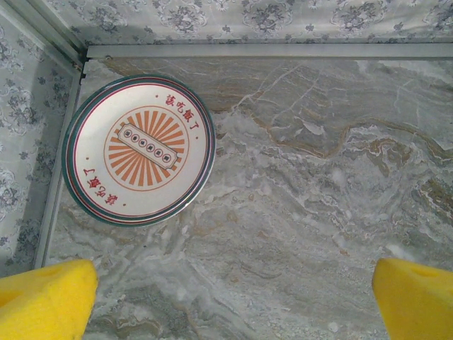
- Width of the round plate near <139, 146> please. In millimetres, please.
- 195 mm.
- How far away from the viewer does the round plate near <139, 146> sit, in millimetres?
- 353 mm.
